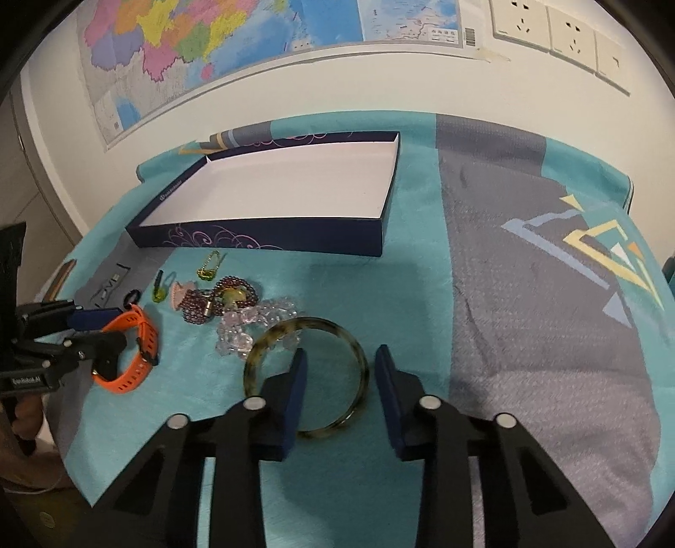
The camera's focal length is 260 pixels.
Operator: What's the depth to pixel x=542, y=256?
Robot: 5.9 inches.
Operator: Quick one: depth of pixel x=436, y=193?
Robot: 8.5 inches.
Operator: Say the depth of pixel x=151, y=264.
Robot: 8.6 inches.
Operator: closer one? pixel x=186, y=350 / pixel x=456, y=156
Robot: Pixel x=186, y=350.
Operator: closest to cam between pixel x=376, y=99 and pixel x=463, y=398?
Robot: Pixel x=463, y=398.
Operator: Estimate how far pixel x=542, y=256 lies from pixel x=186, y=350 in the physical scene.
Robot: 10.4 inches.
